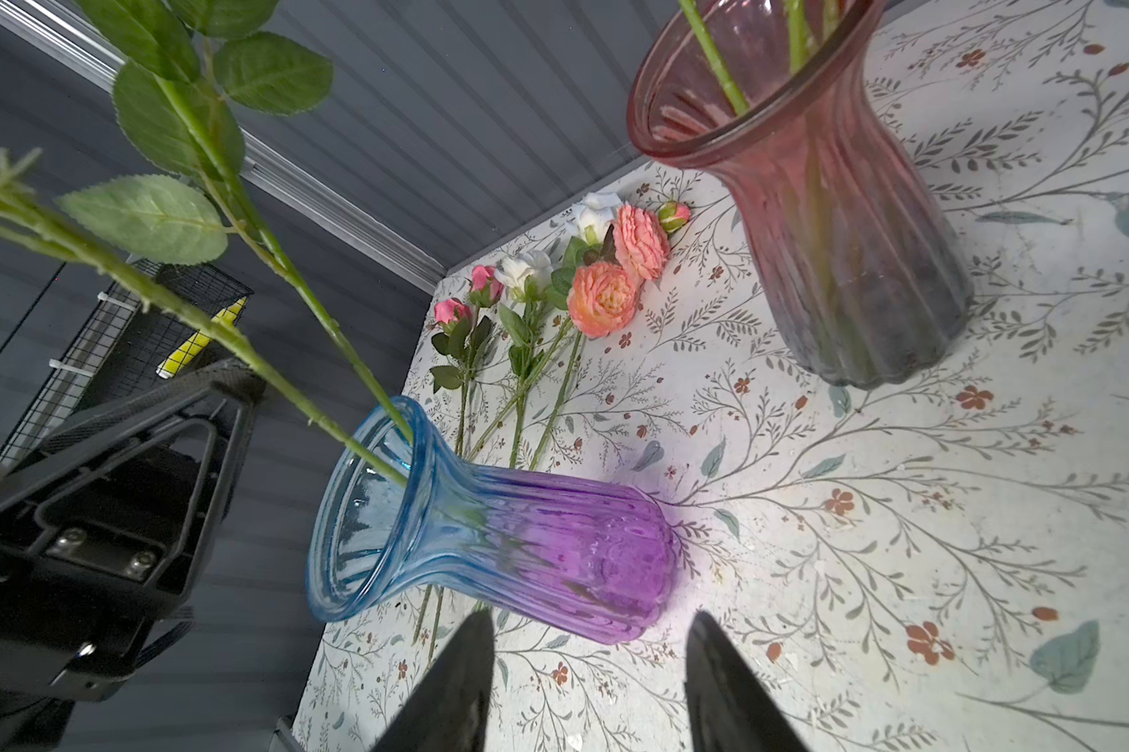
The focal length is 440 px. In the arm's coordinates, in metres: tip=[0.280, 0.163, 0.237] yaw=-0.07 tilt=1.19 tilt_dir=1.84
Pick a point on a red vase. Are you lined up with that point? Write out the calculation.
Red vase: pixel (851, 236)
Going straight down, the gripper lands at: (857, 674)
Gap right in the image: about 0.078 m
Gap up in the image: about 0.148 m
Image right, in the arm's axes = (cos(yaw), sin(yaw)) = (cos(-0.07), sin(-0.07)) = (0.998, -0.070)
Image up, in the arm's axes = (-sin(yaw), cos(yaw)) = (0.070, 0.998)
Move = gap right * image right + gap up * image up = 0.078 * (0.998, -0.070) + 0.148 * (0.070, 0.998) = (0.088, 0.142) m
Target = tip + move = (0.280, 0.163) + (0.088, 0.142) = (0.368, 0.305) m
Distance to move = sqrt(0.088^2 + 0.142^2) = 0.167 m
Lined up (within 0.02 m)? 0.167 >= 0.02, so no
